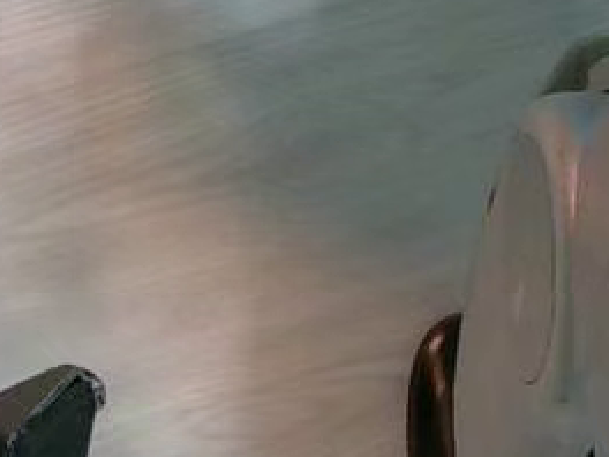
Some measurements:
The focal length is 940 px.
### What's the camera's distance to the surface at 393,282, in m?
approx. 0.516 m

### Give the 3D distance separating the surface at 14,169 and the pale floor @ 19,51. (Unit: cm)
approx. 6.4 cm

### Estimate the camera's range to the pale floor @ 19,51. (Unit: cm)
approx. 51.6 cm

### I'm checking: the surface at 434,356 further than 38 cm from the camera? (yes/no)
yes

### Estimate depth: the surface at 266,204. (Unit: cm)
approx. 51.6 cm

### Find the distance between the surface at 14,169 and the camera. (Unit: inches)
approx. 20.2 in

